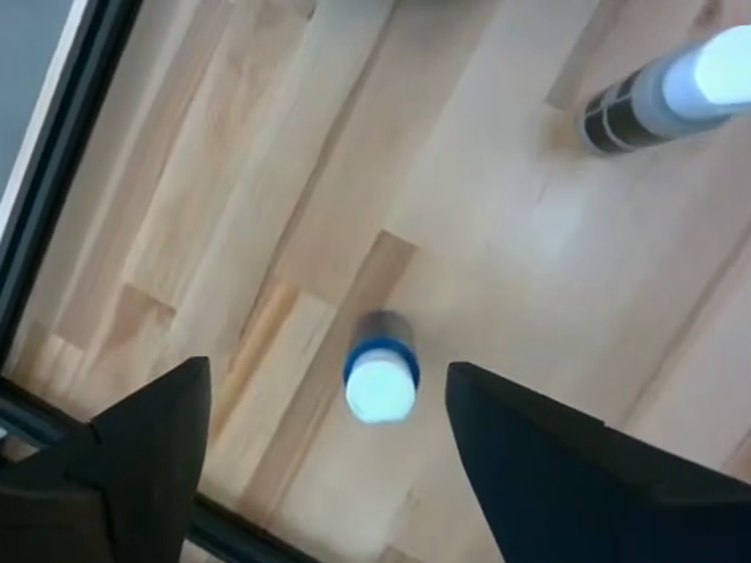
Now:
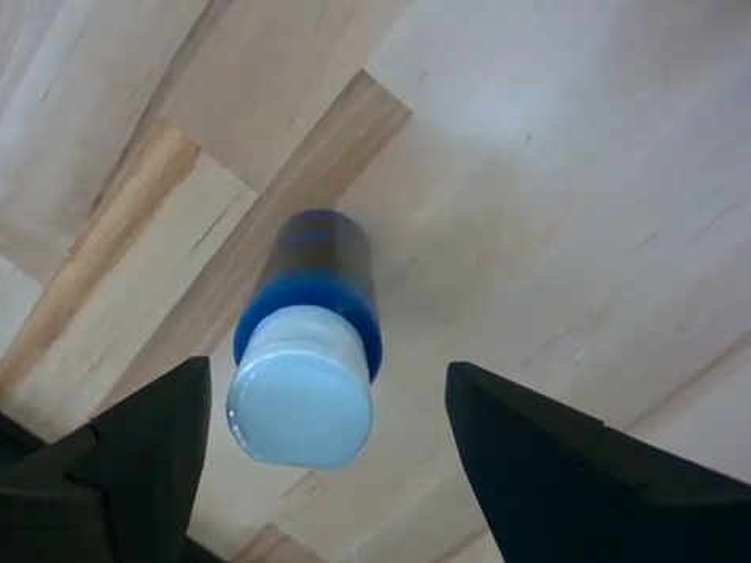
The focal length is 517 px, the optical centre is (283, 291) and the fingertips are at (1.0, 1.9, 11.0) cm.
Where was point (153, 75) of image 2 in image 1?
[268, 253]
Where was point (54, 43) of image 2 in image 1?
[214, 248]
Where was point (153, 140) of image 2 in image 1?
[272, 289]
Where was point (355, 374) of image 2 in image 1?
[404, 372]
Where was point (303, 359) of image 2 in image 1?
[378, 366]
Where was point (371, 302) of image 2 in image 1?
[413, 351]
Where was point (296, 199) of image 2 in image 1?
[360, 307]
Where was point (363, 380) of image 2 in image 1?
[411, 382]
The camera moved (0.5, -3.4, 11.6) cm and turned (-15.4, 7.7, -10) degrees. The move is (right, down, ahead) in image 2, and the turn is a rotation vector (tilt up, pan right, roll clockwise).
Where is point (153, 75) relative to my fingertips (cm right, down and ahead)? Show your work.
Same point in image 1: (268, 253)
Lens distortion: small
With the camera's turn undone = (268, 253) rotated by (15.4, -7.7, 10) degrees = (215, 97)
Parallax in x = 215 - 153 = 62 px
Pixels from centre = 215 - 283 = -68 px
Depth = (focal length * move right - pixels from centre * move ahead) / parallax = (517 * 0.5 - (-68) * 11.6) / 62 = (258.5 - (-788.8)) / 62 = 1047.3 / 62 = 16.9 cm
Right of the camera = (x - centre x) * depth / focal length = (153 - 283) * 16.9 / 517 = -4.2 cm
Down from the camera = (y - centre y) * depth / focal length = (75 - 291) * 16.9 / 517 = -7.1 cm
Offset = (right, down, depth) - fingertips = (-4.2, -7.1, 16.9) - (1.0, 1.9, 11.0) = (-5.2, -9.0, 5.9) cm
Is that point where the fingertips would close? no
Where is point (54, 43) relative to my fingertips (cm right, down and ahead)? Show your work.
Same point in image 1: (214, 248)
Lens distortion: small
With the camera's turn undone = (214, 248) rotated by (15.4, -7.7, 10) degrees = (157, 79)
Parallax in x = 157 - 54 = 103 px
Pixels from centre = 157 - 283 = -126 px
Depth = (focal length * move right - pixels from centre * move ahead) / parallax = (517 * 0.5 - (-126) * 11.6) / 103 = (258.5 - (-1461.6)) / 103 = 1720.1 / 103 = 16.7 cm
Right of the camera = (x - centre x) * depth / focal length = (54 - 283) * 16.7 / 517 = -7.4 cm
Down from the camera = (y - centre y) * depth / focal length = (43 - 291) * 16.7 / 517 = -8.0 cm
Offset = (right, down, depth) - fingertips = (-7.4, -8.0, 16.7) - (1.0, 1.9, 11.0) = (-8.4, -9.9, 5.7) cm
Is that point where the fingertips would close? no
